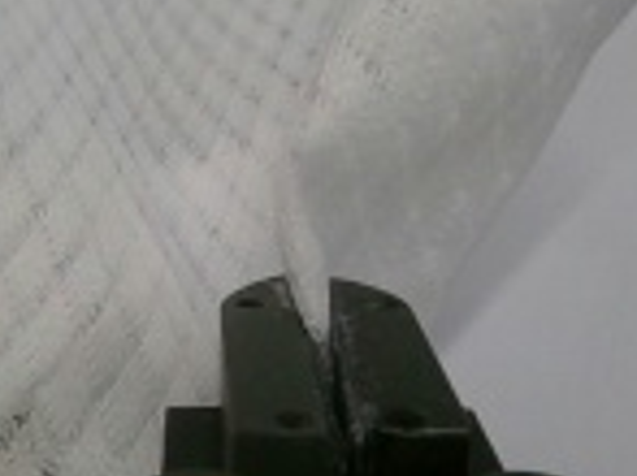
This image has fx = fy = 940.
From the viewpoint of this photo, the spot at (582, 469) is 137mm away.
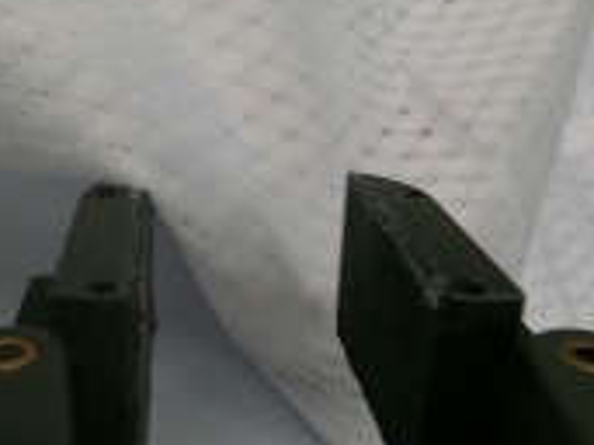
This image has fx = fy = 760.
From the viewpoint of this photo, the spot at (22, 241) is 159mm away.
